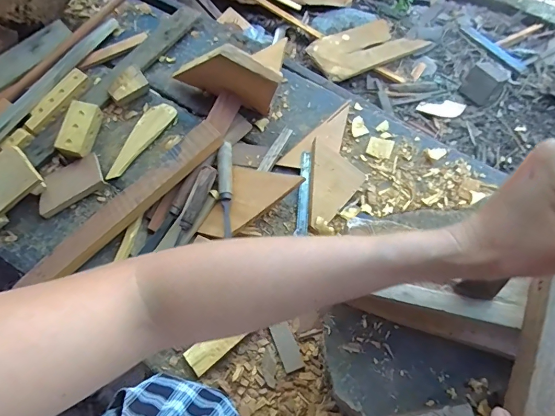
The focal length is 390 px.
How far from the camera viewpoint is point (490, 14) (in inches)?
60.62

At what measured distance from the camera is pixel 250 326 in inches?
10.46

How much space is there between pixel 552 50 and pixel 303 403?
1.567m

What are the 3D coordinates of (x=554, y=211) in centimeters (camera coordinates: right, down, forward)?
(15.6, 0.2, 21.7)

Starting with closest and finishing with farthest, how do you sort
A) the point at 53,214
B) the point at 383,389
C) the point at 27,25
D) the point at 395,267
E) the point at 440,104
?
the point at 395,267 < the point at 383,389 < the point at 53,214 < the point at 27,25 < the point at 440,104

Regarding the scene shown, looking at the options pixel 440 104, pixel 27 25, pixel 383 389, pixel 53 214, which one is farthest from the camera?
pixel 440 104

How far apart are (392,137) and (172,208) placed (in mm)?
463

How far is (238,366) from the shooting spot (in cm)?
64.9

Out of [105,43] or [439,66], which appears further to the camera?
[439,66]

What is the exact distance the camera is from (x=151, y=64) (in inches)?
33.76

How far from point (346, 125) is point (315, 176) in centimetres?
13.7

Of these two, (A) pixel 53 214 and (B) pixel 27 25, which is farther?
(B) pixel 27 25

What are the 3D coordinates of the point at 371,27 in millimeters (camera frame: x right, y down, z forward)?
(371, -713, 1527)

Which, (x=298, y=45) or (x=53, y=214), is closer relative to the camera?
(x=53, y=214)

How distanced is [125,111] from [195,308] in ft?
2.256

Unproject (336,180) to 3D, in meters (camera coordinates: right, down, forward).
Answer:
(0.113, -0.054, 0.743)

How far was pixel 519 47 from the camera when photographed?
1455 mm

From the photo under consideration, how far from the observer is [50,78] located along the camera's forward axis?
804 mm

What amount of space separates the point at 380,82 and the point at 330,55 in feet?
0.723

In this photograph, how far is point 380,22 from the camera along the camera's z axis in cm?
153.4

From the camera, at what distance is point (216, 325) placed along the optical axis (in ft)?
0.858

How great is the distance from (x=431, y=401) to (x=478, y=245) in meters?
0.299

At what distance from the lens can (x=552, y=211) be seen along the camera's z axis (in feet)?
0.714
